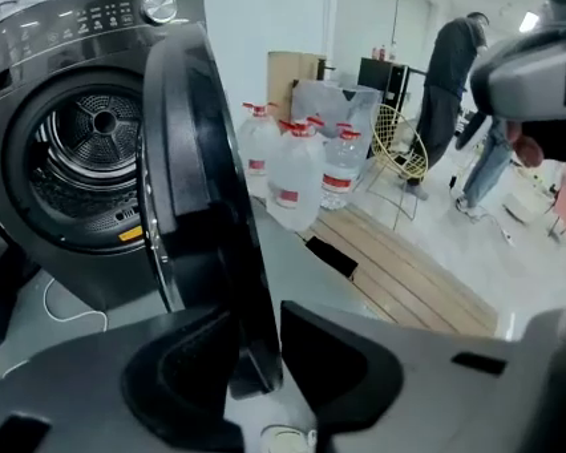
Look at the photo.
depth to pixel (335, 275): 81 centimetres
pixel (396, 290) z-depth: 85 centimetres
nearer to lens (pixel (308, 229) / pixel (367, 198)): pixel (308, 229)
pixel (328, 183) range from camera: 122 centimetres
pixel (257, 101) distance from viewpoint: 126 centimetres
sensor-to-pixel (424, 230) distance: 146 centimetres
